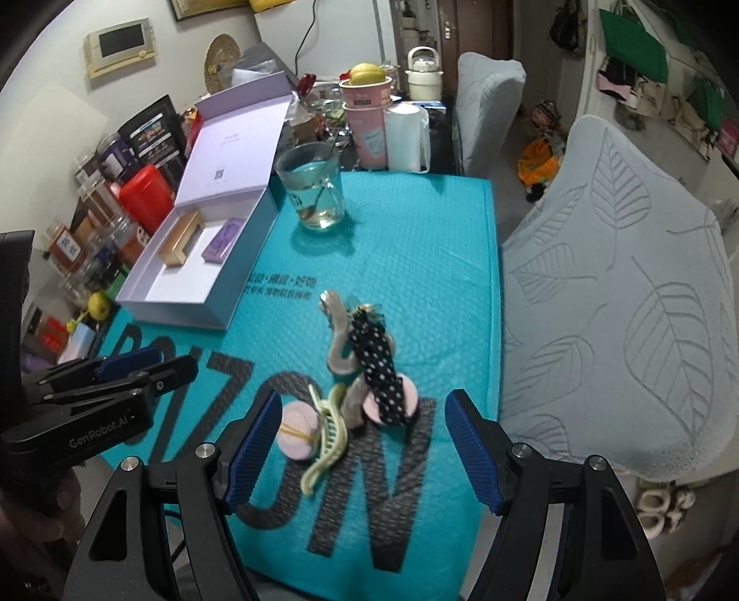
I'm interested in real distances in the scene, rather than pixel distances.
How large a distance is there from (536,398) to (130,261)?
0.68 m

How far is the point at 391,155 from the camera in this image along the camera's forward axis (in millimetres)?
436

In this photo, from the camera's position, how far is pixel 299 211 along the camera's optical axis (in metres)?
0.38

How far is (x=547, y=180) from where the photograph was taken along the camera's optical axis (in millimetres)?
1400

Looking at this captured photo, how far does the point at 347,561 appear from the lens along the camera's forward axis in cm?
17.9

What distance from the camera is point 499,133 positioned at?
44.7 centimetres

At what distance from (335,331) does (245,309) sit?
160 millimetres

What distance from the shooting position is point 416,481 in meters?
0.22

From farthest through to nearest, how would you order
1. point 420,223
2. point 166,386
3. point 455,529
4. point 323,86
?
1. point 323,86
2. point 420,223
3. point 455,529
4. point 166,386

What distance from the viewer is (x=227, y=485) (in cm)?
6.1

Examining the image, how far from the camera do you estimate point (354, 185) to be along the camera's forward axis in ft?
1.45

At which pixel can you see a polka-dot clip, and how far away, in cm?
(375, 365), 22.9 cm

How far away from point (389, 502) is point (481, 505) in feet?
0.27

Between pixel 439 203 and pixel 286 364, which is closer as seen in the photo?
pixel 286 364

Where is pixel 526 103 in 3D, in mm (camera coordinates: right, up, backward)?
(1475, 1927, -1723)

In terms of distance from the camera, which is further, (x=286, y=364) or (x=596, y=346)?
(x=286, y=364)

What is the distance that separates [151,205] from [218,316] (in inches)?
13.01

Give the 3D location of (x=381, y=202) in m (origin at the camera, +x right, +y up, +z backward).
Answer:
(0.027, 0.174, -0.412)
